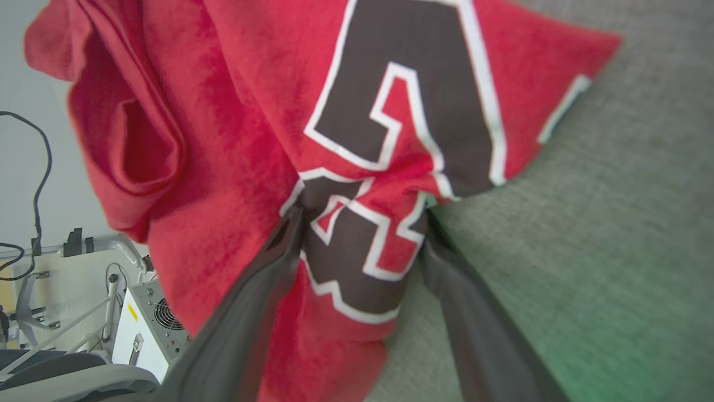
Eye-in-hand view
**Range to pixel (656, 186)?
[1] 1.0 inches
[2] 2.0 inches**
2

